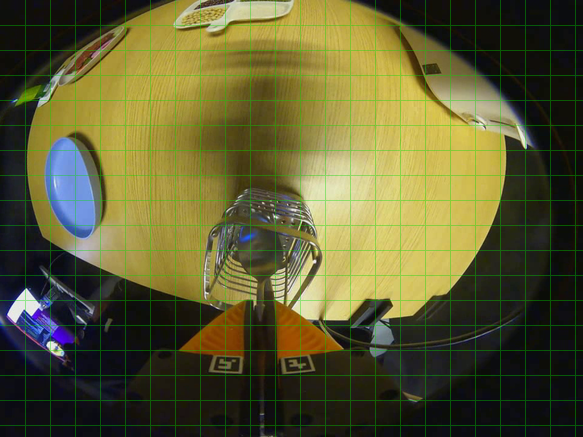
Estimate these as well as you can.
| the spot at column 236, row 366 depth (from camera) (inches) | 2 |
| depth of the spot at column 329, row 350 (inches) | 3 |
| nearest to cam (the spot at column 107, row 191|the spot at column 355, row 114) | spot at column 355, row 114 |
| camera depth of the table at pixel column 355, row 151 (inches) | 7 |
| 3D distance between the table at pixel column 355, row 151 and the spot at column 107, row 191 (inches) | 13 |
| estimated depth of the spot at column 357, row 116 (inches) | 7 |
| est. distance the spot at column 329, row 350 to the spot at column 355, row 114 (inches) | 8 |
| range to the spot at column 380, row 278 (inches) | 10 |
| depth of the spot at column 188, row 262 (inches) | 10 |
